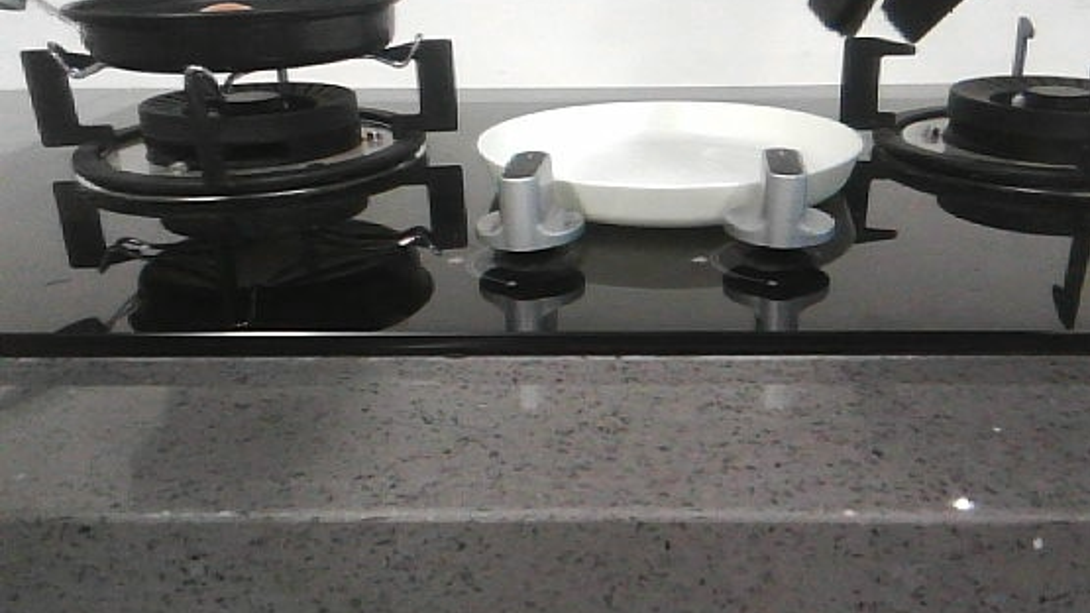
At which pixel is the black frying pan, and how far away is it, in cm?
(217, 26), 43.3 cm
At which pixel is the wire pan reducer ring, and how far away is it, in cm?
(411, 54), 51.7 cm
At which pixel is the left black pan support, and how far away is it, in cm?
(52, 71), 50.1 cm
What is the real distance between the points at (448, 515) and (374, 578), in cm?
2.7
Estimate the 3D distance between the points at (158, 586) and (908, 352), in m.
0.22
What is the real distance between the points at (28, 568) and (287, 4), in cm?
43.0
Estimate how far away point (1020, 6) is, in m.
0.76
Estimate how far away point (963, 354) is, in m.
0.31
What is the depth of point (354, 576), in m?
0.24
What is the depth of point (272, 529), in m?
0.23
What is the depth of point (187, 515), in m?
0.23
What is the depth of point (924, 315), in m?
0.85
